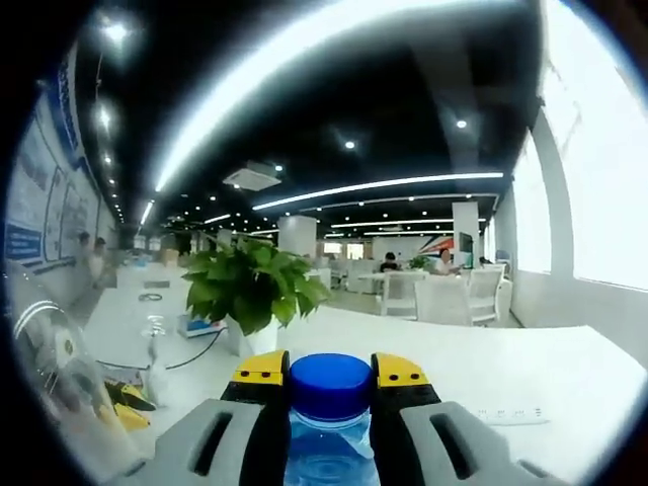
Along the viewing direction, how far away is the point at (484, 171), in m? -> 2.936 m
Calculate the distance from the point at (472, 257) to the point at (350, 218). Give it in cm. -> 297.6 cm
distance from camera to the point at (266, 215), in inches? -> 205.0 in
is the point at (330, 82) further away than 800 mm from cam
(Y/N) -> Y
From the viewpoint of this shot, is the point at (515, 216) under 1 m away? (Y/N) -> N
